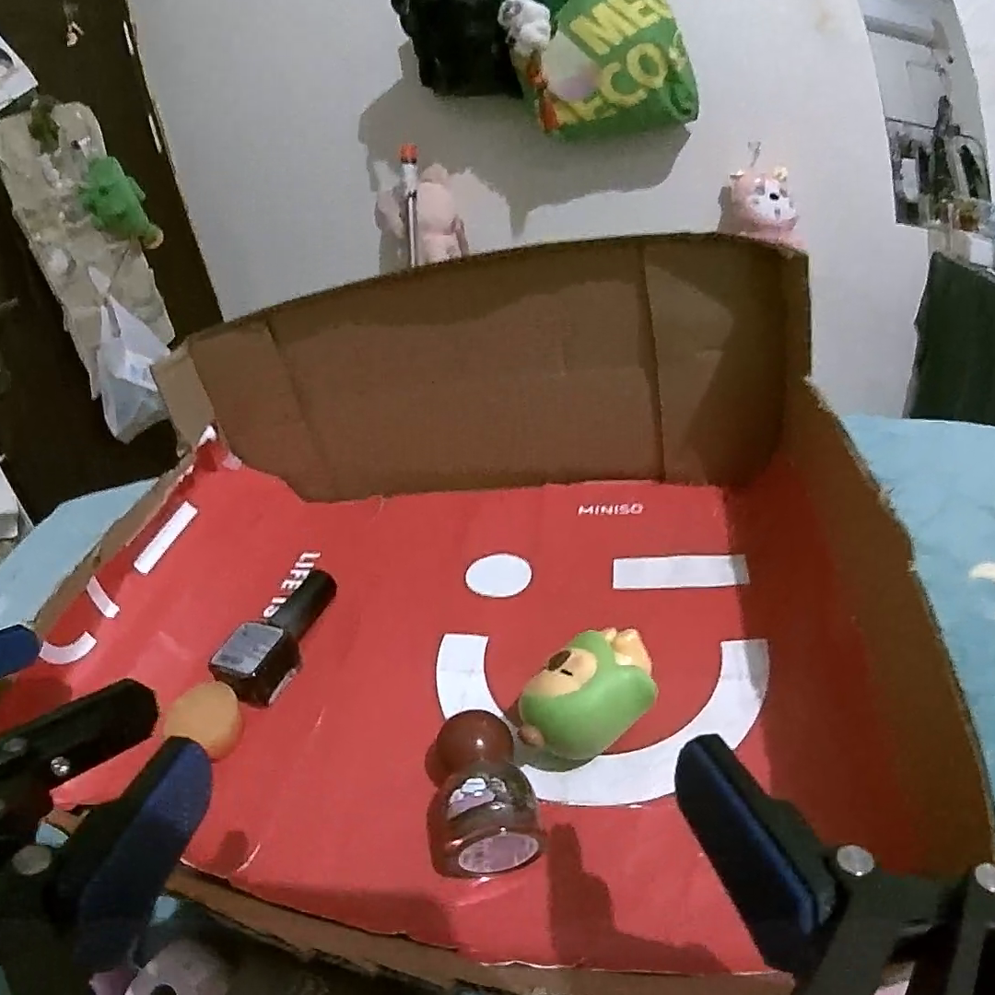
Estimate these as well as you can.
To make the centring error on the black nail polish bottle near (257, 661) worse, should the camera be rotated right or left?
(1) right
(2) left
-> 1
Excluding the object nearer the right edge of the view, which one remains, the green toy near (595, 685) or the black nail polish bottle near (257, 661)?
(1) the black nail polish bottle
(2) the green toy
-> 1
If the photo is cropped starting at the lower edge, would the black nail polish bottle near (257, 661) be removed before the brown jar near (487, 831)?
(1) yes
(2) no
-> 2
